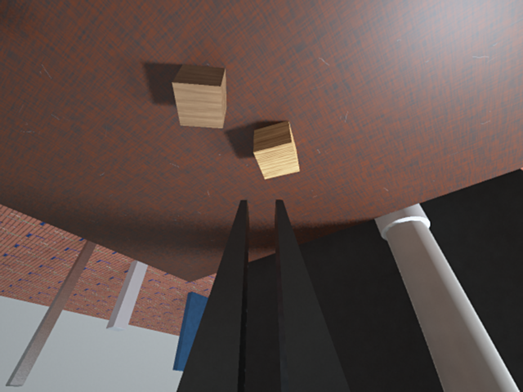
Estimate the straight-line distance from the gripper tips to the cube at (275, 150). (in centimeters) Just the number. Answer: 20.6
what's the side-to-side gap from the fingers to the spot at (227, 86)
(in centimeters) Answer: 3.9 to the left
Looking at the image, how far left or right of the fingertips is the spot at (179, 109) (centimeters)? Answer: 8.7 to the left
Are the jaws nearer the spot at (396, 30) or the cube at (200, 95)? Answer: cube at (200, 95)
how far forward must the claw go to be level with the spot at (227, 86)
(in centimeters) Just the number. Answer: 22.4
